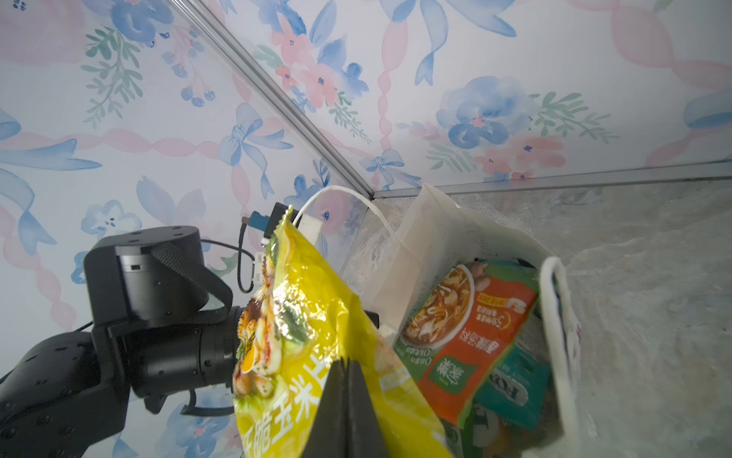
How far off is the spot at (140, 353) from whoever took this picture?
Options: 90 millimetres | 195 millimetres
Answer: 195 millimetres
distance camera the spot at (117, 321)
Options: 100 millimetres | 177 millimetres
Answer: 177 millimetres
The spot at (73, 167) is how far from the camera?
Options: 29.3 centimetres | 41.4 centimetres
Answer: 41.4 centimetres
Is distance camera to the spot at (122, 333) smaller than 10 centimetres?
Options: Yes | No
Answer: No
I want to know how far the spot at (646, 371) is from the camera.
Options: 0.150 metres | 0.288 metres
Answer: 0.288 metres
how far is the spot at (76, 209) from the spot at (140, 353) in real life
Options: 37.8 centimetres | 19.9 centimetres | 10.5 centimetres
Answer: 37.8 centimetres
